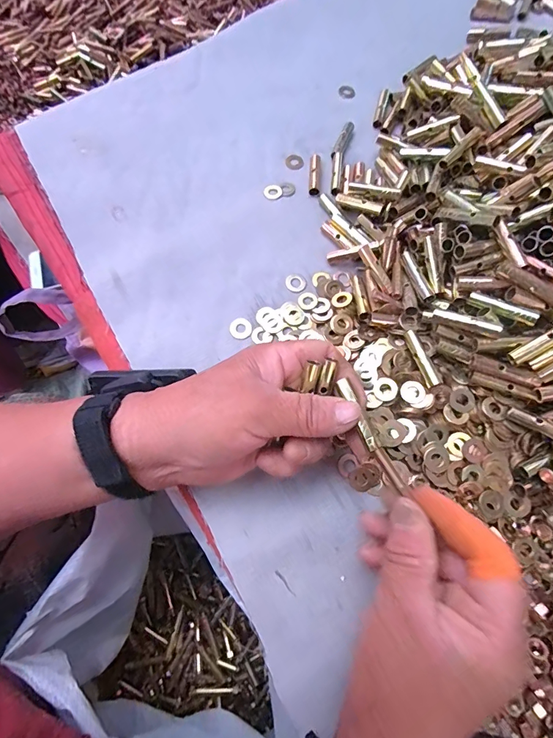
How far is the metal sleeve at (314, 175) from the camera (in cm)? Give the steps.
Opposite edges: (315, 153), (313, 196)
Real size ≈ 3.9 cm
Size in the image = √((315 − 313)² + (196 − 153)²) = 43 px
Focal length ≈ 390 px
Depth = focal length × real size ÷ size in the image = 390 × 3.9 ÷ 43 = 35.4 cm
